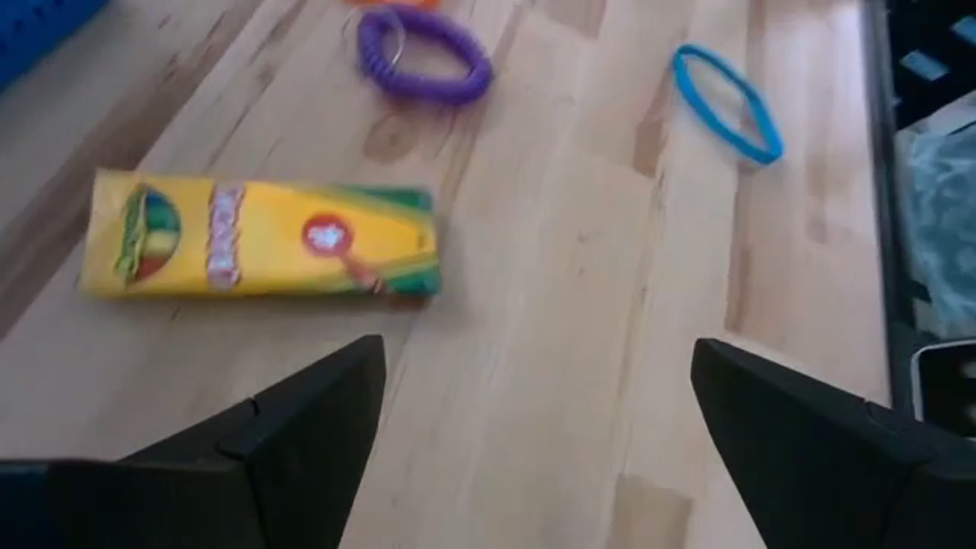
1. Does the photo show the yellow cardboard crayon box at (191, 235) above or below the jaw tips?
above
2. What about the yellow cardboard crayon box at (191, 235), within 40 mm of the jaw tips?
no
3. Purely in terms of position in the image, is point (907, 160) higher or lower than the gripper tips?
higher
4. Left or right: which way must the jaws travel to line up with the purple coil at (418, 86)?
left
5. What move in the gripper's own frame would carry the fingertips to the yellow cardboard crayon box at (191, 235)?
left 3.6 in; up 0.8 in; forward 1.3 in
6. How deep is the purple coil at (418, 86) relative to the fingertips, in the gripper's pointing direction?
4.0 in
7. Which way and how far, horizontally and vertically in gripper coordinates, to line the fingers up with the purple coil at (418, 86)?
left 1.5 in; up 2.4 in
